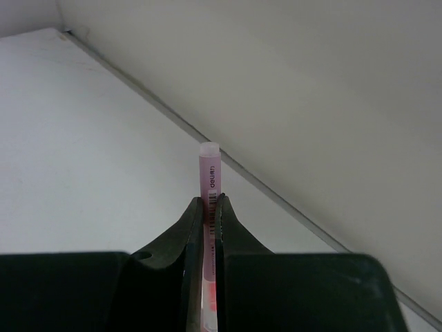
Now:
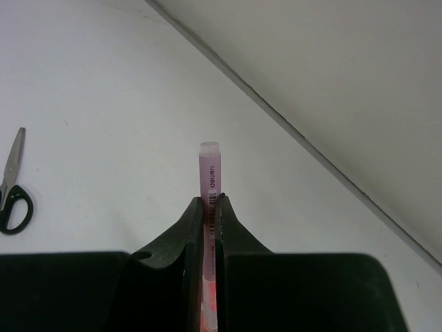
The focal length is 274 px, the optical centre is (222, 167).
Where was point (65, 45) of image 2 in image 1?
[10, 103]
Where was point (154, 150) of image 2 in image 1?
[109, 196]
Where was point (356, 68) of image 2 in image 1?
[272, 113]
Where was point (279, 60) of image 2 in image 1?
[213, 105]
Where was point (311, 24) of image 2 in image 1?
[233, 79]
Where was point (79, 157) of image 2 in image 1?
[37, 212]
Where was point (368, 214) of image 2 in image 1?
[300, 227]
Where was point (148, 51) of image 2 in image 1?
[94, 102]
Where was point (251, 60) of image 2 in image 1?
[189, 105]
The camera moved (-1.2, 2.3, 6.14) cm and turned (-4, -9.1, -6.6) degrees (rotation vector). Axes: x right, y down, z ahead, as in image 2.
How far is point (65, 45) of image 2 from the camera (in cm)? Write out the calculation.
In image 1: (10, 103)
Lens distortion: small
Without the rotation = (10, 103) rotated by (4, 9.1, 6.6) degrees = (78, 70)
Disparity in y = 70 - 45 = 25 px
Pixels from centre = 70 - 167 = -97 px
Depth = (focal length * move down - pixels from centre * move ahead) / disparity = (274 * 2.3 - (-97) * 6.14) / 25 = (630.2 - (-595.58)) / 25 = 1225.78 / 25 = 49.0 cm
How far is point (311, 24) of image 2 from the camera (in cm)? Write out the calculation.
In image 1: (233, 79)
Lens distortion: small
Without the rotation = (233, 79) rotated by (4, 9.1, 6.6) degrees = (290, 60)
Disparity in y = 60 - 24 = 36 px
Pixels from centre = 60 - 167 = -107 px
Depth = (focal length * move down - pixels from centre * move ahead) / disparity = (274 * 2.3 - (-107) * 6.14) / 36 = (630.2 - (-656.98)) / 36 = 1287.18 / 36 = 35.8 cm
